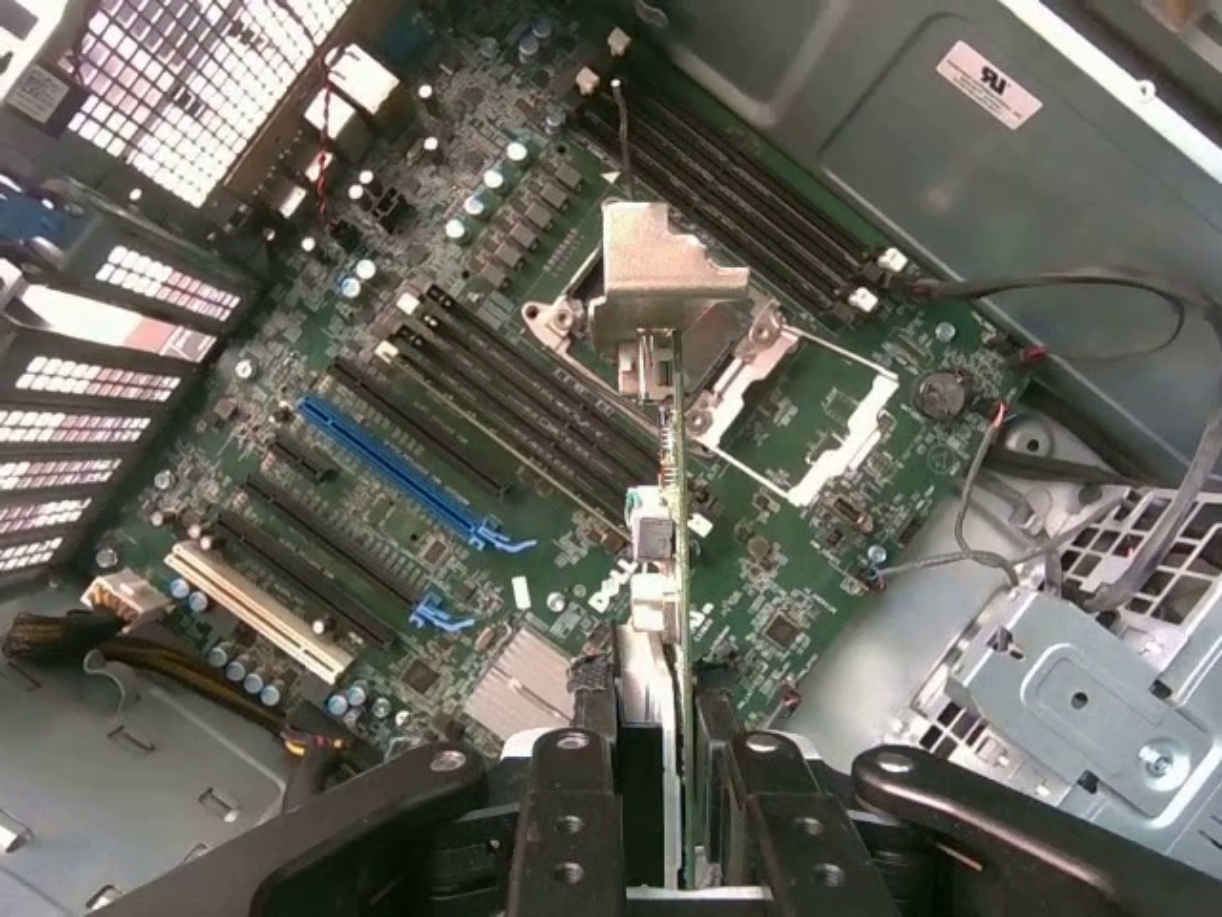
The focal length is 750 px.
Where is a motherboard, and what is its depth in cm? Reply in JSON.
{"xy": [379, 526], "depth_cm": 32.1}
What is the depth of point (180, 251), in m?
0.252
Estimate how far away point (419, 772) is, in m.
0.101
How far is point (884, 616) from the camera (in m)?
0.346
